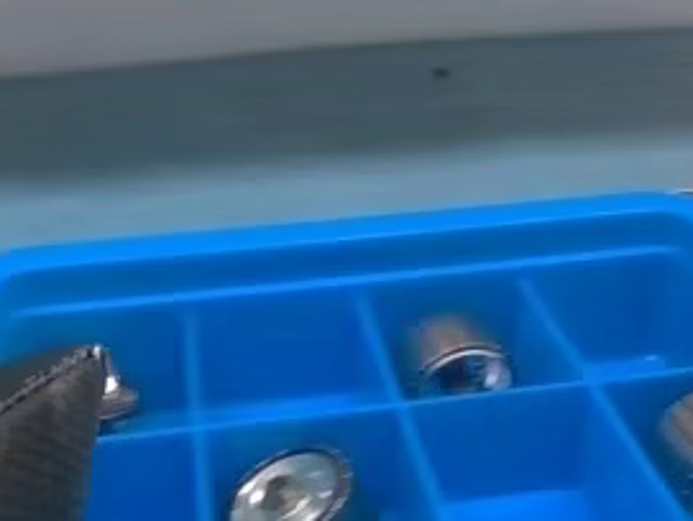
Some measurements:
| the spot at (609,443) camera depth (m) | 0.248 |
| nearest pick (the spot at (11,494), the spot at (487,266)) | spot at (11,494) |
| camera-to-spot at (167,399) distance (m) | 0.284 |
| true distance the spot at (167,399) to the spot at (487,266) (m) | 0.101 |
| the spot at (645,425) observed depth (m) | 0.263 |
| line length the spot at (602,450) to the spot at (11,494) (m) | 0.199 |
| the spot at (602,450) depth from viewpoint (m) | 0.251 |
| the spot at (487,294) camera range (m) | 0.297 |
